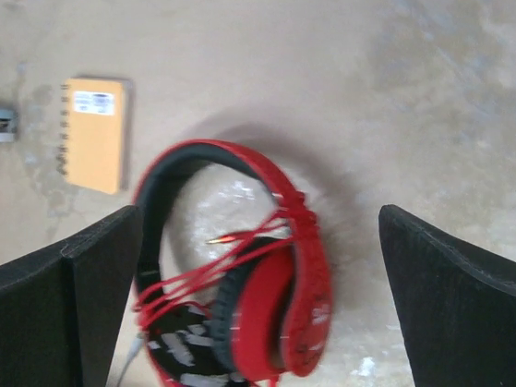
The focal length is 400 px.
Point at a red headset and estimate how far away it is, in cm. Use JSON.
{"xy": [231, 344], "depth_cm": 23.5}
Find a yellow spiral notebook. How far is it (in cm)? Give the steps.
Location: (91, 158)
Edge pixels: (91, 187), (96, 79)
Size in the image = √((96 − 91)² + (187 − 79)²) = 108 px
Physical size ≈ 10.5 cm
Depth = focal length × physical size / size in the image = 400 × 10.5 / 108 = 38.9 cm
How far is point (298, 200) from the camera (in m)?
0.26
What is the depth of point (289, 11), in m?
0.29
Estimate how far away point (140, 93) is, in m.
0.37
